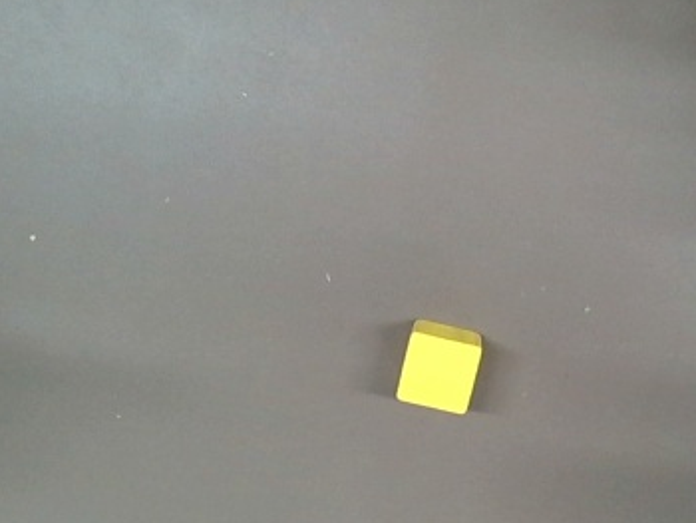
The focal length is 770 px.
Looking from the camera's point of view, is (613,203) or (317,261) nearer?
(613,203)

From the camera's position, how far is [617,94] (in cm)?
52.5

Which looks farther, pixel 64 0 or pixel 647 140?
pixel 64 0

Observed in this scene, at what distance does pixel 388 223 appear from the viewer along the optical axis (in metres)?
0.562

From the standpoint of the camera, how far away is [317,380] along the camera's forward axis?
58.6 cm

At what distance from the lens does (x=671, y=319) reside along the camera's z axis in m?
0.537

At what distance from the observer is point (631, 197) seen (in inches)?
20.93

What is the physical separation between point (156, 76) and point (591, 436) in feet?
1.355

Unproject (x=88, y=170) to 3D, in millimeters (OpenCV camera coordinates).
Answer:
(-186, -66, 593)

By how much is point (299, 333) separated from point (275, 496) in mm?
131

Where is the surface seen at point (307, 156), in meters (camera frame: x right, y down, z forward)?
(-0.028, -0.076, 0.566)

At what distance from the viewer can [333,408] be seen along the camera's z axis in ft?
1.925

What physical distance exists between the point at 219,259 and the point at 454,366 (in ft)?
0.628

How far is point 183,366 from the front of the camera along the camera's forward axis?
60.1 cm

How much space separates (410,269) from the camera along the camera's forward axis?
56.4 cm

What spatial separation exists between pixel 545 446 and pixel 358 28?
335mm

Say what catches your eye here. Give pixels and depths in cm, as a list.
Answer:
- block (440,368): 52.6 cm
